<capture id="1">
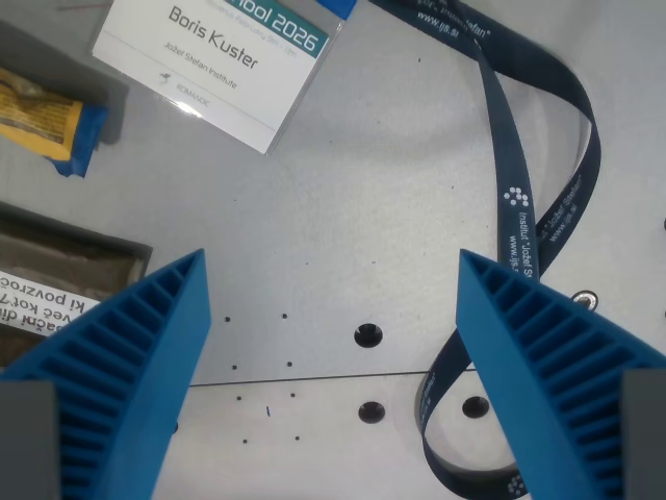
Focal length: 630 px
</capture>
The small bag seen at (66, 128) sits 316 millimetres from the camera.
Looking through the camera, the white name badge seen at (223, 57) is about 329 millimetres away.
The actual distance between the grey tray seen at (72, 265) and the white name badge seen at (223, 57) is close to 150 millimetres.
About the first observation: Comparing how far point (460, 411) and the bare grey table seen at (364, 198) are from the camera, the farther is point (460, 411).
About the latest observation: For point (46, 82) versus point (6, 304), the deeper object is point (6, 304).
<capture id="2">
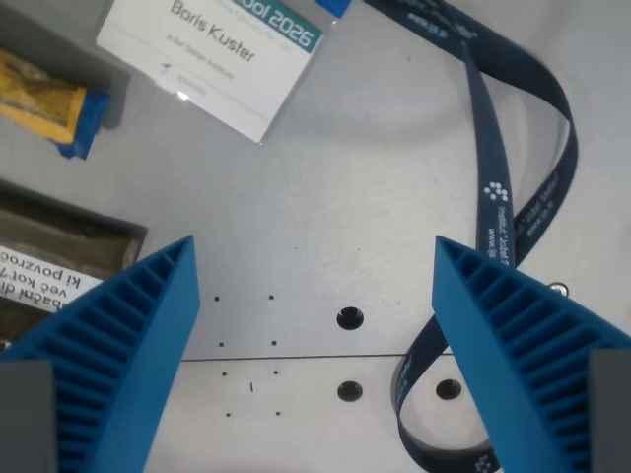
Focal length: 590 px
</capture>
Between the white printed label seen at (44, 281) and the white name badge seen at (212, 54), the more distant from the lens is the white printed label.
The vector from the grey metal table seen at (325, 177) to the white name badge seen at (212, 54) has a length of 94 millimetres.
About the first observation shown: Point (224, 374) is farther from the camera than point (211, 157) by 61 millimetres.
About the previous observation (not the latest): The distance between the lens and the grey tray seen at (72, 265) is 369 millimetres.
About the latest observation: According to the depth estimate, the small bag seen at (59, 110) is 310 millimetres from the camera.
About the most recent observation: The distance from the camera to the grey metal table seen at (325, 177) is 357 millimetres.
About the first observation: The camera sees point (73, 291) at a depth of 377 millimetres.
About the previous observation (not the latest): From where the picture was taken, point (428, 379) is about 408 millimetres away.
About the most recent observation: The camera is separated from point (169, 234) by 372 millimetres.
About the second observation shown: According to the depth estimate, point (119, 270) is 373 millimetres from the camera.
